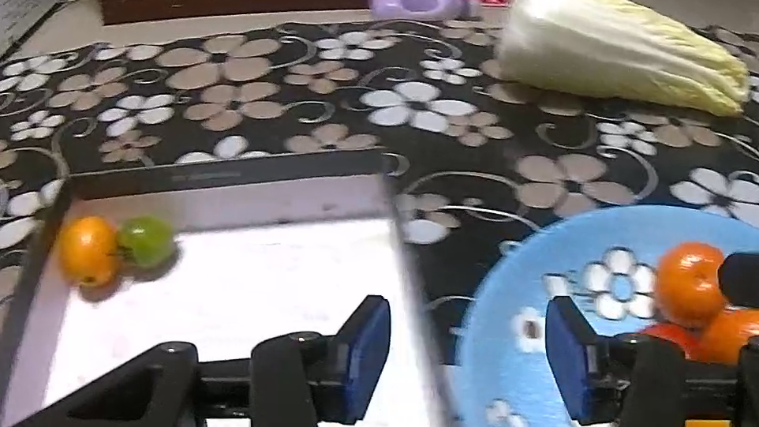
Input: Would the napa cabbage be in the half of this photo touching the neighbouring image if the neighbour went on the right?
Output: yes
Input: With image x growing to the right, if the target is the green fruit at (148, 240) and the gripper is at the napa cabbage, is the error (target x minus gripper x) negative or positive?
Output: negative
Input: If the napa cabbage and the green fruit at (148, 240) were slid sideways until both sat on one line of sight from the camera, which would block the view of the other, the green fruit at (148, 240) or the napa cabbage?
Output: the green fruit
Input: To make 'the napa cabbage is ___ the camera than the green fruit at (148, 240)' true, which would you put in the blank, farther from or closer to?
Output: farther from
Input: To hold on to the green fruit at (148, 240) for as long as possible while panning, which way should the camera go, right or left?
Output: left
